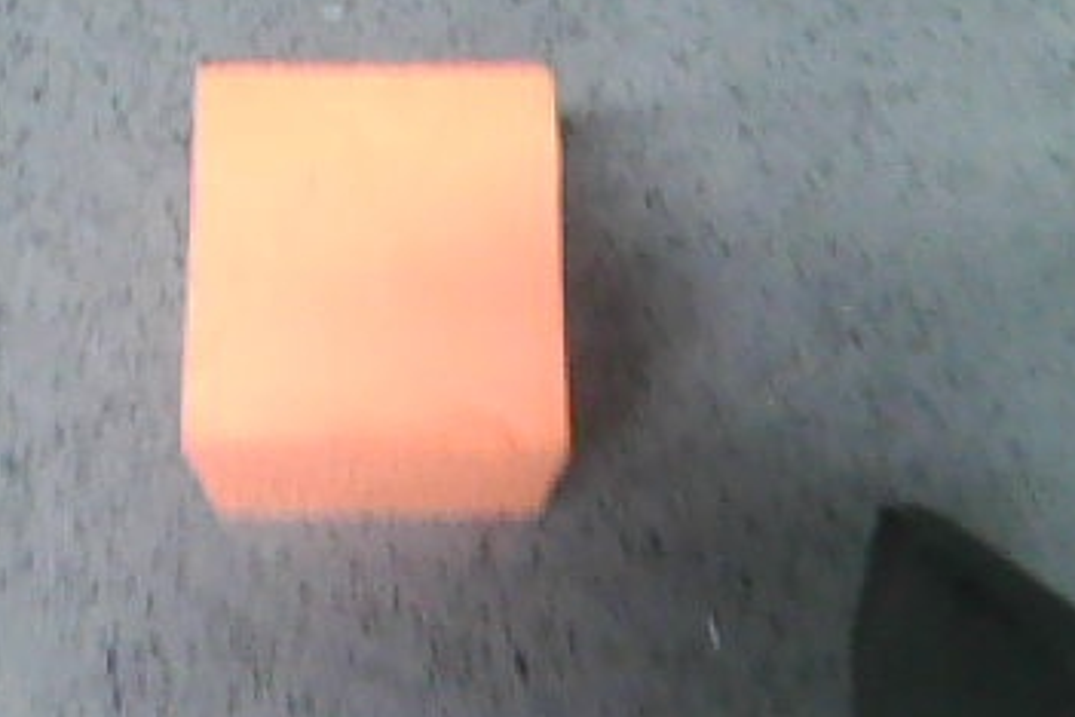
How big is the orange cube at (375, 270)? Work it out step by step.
True size ≈ 8.1 cm
Edge pixels: (375, 65), (375, 513)
Size in pixels = 513 - 65 = 448 px
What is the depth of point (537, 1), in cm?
32.1
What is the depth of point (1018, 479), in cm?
28.5
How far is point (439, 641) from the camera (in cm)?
27.5
